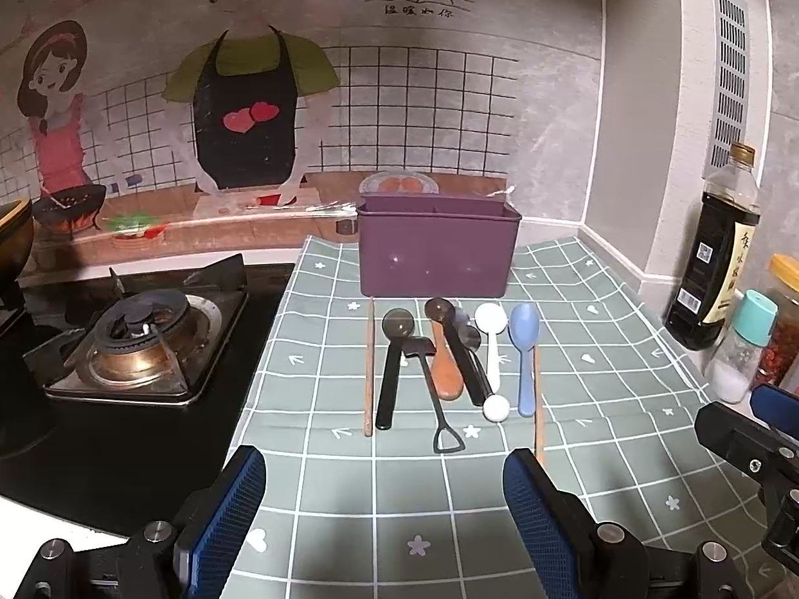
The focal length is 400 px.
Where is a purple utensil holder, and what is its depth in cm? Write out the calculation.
Pixel: (421, 246)
Endpoints: (359, 245), (514, 247)
Apparent size = sqrt((514 - 359)^2 + (247 - 245)^2) = 155 px
Actual size: about 18.0 cm
Distance from the camera = focal length * actual size / apparent size = 400 * 18.0 / 155 = 46.5 cm
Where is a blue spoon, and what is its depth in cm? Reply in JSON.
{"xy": [526, 313], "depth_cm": 40.2}
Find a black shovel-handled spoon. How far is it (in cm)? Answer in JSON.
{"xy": [397, 324], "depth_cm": 41.4}
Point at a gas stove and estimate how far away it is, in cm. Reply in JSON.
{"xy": [90, 403], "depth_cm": 30.0}
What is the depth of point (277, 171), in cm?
54.3
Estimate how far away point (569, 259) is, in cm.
55.4
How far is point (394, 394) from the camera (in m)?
0.333
